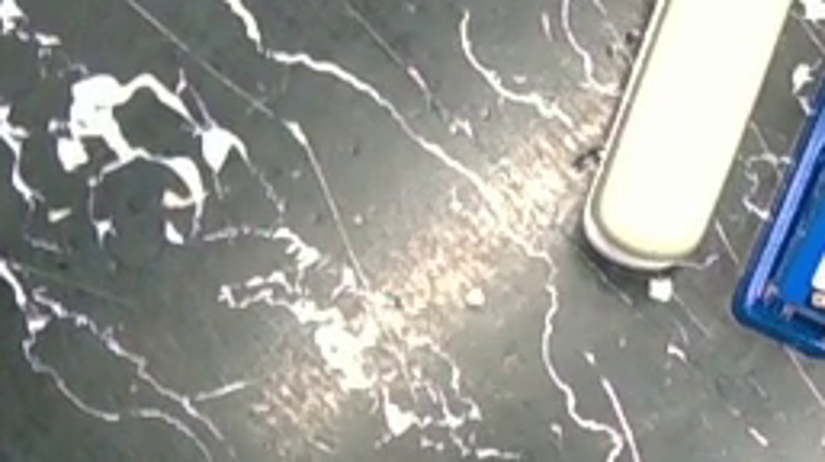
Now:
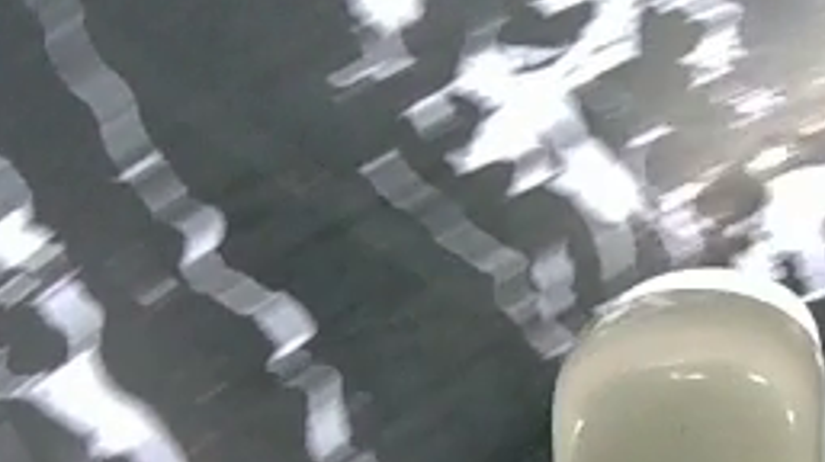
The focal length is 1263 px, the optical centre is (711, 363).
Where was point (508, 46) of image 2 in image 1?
out of view
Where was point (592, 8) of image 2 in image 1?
out of view
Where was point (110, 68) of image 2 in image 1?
out of view
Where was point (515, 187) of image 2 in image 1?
out of view
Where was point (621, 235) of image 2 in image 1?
out of view
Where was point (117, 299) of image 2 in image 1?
out of view
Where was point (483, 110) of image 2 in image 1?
out of view
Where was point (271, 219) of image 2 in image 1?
out of view
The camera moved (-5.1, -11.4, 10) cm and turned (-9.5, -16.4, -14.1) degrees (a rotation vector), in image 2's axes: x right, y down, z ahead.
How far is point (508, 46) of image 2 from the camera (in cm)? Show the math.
Match in image 1: out of view, so can't triangulate
Estimated depth ≈ 22.0 cm
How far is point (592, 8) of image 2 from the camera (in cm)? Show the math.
Match in image 1: out of view, so can't triangulate
Estimated depth ≈ 21.8 cm
